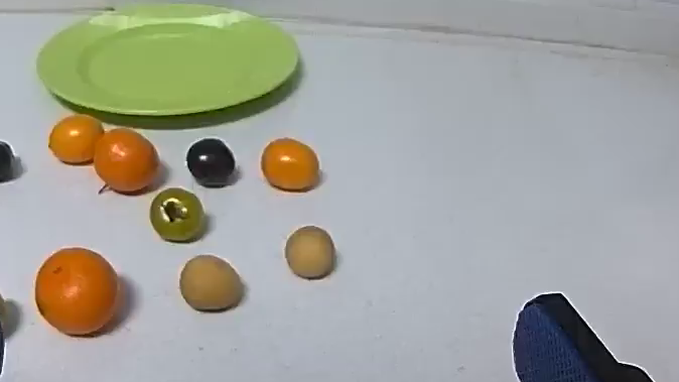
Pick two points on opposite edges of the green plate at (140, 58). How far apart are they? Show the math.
True span ≈ 21.7 cm
Edges: (37, 59), (298, 59)
Apparent span = 298 - 37 = 261 px
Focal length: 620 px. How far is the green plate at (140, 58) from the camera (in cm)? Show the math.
Distance from the camera = focal length * true span / apparent span = 620 * 21.7 / 261 = 51.5 cm
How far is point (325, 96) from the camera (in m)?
0.49
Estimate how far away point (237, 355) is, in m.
0.27
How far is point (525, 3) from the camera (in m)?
0.60
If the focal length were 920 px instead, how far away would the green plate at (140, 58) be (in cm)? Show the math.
Distance from the camera = focal length * true span / apparent span = 920 * 21.7 / 261 = 76.5 cm
